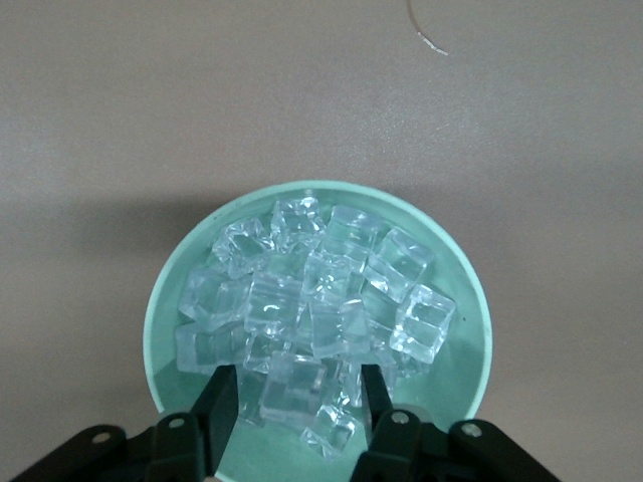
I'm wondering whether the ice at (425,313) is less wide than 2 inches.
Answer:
Yes.
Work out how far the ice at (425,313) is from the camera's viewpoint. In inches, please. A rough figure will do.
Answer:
7 inches.
